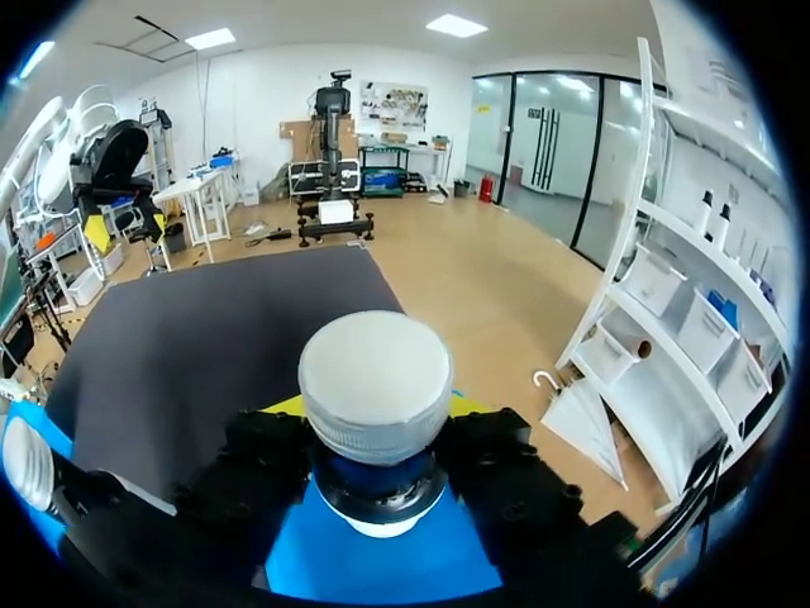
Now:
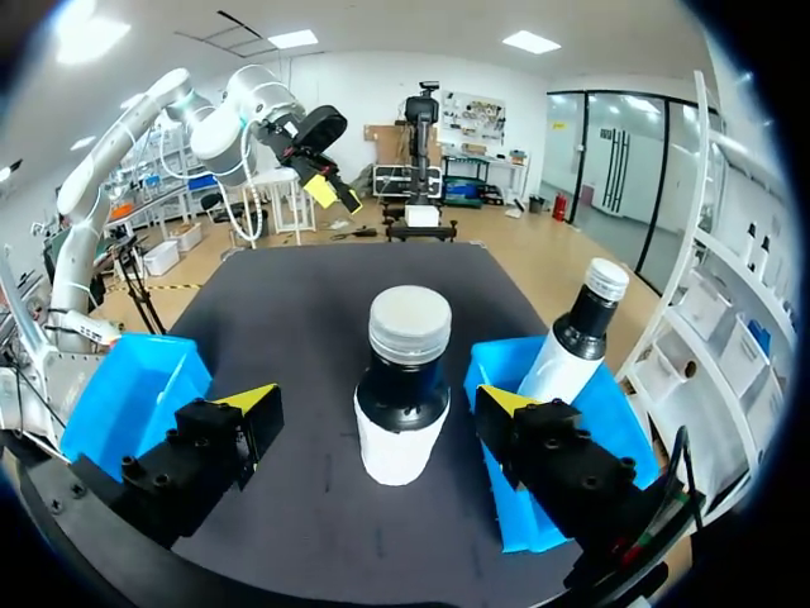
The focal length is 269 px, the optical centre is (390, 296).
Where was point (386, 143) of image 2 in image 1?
[302, 139]
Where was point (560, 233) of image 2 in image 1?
[487, 215]
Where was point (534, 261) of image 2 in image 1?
[459, 247]
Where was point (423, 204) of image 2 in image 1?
[336, 199]
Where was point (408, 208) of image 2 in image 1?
[321, 205]
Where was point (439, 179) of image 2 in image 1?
[357, 171]
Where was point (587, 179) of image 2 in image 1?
[515, 159]
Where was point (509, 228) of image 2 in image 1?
[433, 215]
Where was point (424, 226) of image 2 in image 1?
[338, 222]
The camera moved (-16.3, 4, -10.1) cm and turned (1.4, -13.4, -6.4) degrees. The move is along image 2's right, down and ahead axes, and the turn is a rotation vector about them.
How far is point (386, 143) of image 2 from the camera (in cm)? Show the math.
Match in image 1: (302, 139)
Lens distortion: too large to triangulate
Depth ~ 347.8 cm
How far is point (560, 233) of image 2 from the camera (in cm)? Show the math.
Match in image 1: (487, 215)
Lens distortion: too large to triangulate
Depth ~ 300.5 cm
